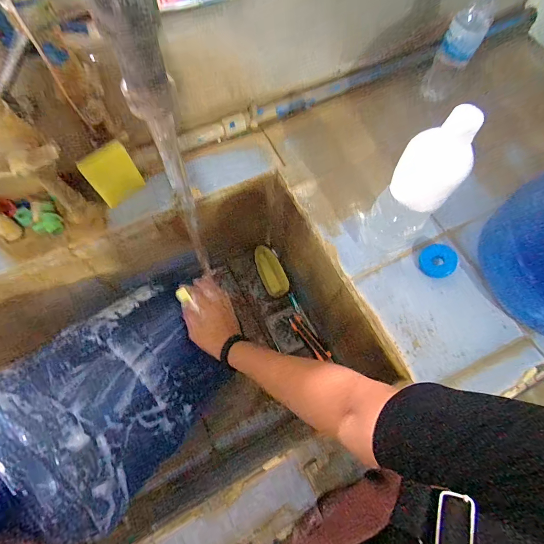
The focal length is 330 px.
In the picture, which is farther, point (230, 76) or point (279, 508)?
point (230, 76)

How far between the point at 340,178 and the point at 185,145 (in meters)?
0.29

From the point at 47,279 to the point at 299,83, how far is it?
1.893 ft

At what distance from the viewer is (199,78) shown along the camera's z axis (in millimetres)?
545

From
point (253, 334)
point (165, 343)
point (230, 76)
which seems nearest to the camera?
point (165, 343)

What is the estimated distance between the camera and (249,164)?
0.62 metres

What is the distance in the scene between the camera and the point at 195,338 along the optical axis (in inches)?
19.85

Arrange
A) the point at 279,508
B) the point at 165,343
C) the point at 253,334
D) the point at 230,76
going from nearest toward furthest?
the point at 279,508 < the point at 165,343 < the point at 230,76 < the point at 253,334

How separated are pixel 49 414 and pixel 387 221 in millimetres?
478

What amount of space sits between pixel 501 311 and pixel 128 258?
662mm

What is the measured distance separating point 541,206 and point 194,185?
1.766 feet

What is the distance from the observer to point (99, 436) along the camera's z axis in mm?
374

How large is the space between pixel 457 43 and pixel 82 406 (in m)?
0.82

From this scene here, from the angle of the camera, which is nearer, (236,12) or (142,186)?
(236,12)

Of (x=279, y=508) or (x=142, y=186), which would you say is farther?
(x=142, y=186)

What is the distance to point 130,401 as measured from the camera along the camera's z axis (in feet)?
1.36

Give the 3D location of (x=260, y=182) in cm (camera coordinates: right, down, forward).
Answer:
(-2.3, -17.1, 62.3)

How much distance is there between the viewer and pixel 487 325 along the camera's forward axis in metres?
0.51

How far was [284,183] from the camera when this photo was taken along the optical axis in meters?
0.61

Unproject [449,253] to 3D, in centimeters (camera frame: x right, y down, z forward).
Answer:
(28.8, -2.9, 53.0)

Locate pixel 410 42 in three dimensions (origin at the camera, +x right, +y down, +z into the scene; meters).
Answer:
(0.275, -0.456, 0.648)

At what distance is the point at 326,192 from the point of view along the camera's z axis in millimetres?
596

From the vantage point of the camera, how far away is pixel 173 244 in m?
0.67
